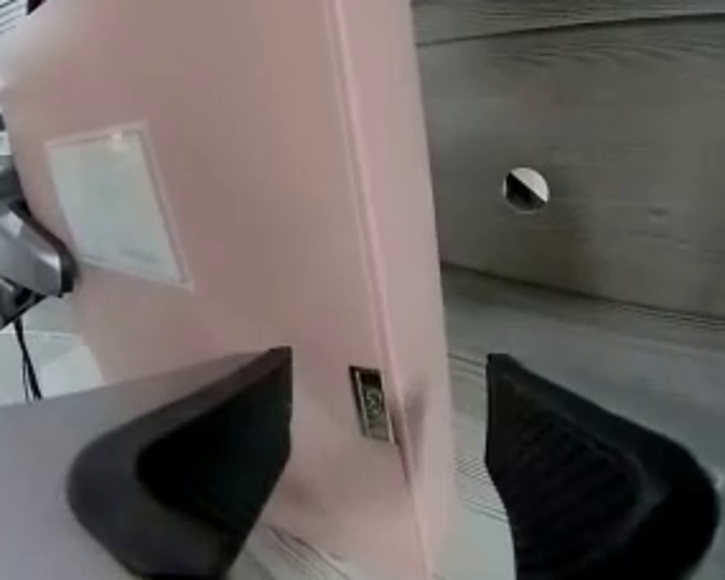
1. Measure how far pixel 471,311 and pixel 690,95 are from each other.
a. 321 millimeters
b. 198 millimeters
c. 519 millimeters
a
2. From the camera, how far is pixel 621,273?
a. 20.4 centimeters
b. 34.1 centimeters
b
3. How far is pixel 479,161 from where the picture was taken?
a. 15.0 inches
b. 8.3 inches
a
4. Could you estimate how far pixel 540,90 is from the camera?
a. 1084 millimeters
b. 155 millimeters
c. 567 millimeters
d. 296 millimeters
d
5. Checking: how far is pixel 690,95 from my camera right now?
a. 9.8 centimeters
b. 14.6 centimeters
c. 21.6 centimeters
c
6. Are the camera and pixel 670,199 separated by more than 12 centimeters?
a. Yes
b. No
a
